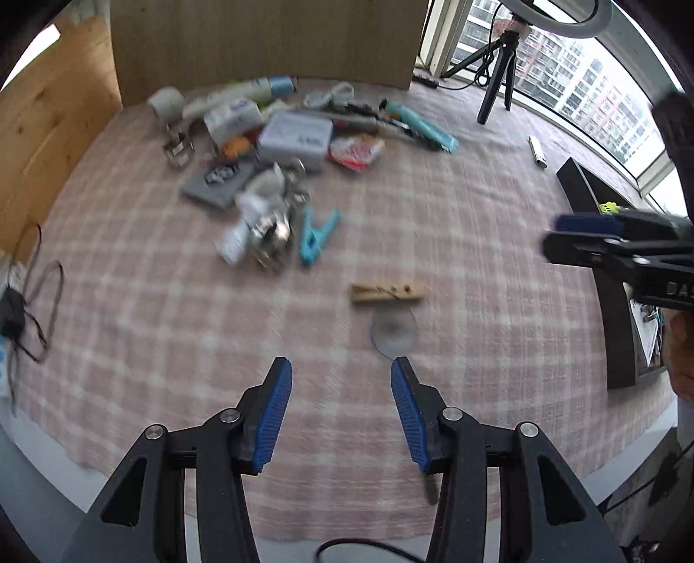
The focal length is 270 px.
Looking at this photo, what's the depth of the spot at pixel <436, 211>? Estimated at 23.1 centimetres.
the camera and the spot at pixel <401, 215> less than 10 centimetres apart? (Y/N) N.
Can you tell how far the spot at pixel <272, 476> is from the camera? About 14.2 centimetres from the camera.
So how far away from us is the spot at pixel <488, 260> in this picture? Looks like 21.9 centimetres.
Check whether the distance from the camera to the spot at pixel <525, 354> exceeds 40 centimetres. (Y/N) N.
